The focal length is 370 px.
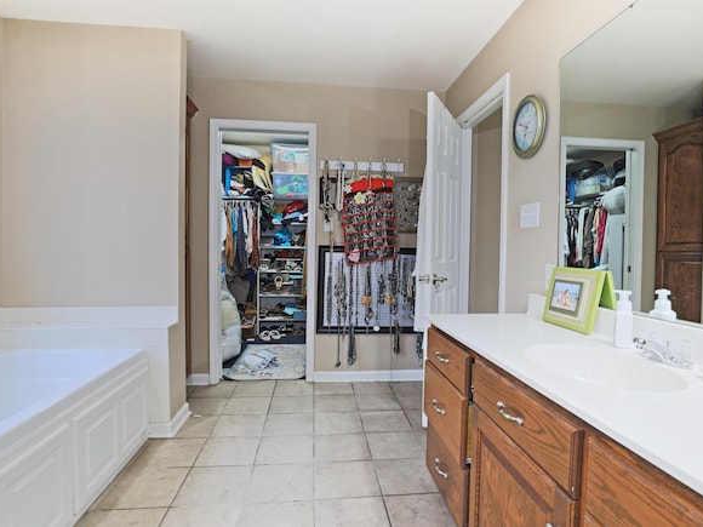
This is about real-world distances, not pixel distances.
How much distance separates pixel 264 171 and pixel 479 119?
269 cm

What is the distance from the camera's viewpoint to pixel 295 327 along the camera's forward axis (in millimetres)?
4838

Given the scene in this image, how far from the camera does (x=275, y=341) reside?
4.65 meters

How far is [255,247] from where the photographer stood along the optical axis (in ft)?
14.8

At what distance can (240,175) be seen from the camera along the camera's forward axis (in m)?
4.47

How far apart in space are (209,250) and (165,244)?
70 centimetres

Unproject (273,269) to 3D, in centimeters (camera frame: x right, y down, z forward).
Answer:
(-99, 8, 477)

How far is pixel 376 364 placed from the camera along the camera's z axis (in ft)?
10.9

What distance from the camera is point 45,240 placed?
7.83 feet

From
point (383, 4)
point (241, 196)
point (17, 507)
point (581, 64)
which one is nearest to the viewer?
point (17, 507)

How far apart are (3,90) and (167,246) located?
1345 mm

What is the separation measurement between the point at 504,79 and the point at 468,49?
1.75 feet

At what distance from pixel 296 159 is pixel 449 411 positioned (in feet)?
11.7

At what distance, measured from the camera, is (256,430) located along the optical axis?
2.42 metres

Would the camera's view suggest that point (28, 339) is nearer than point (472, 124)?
Yes

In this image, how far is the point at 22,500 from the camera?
1.30 metres

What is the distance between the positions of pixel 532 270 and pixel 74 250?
2.76 meters

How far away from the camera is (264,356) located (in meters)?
3.92

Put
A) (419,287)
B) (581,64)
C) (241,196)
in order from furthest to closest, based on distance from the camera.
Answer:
(241,196) > (419,287) > (581,64)

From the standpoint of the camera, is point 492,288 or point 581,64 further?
point 492,288

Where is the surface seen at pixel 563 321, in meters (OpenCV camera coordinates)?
(0.89, 0.24, 1.53)

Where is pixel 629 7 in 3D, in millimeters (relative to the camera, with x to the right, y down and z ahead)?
(1018, -935, 1330)

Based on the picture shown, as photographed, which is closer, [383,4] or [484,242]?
[383,4]
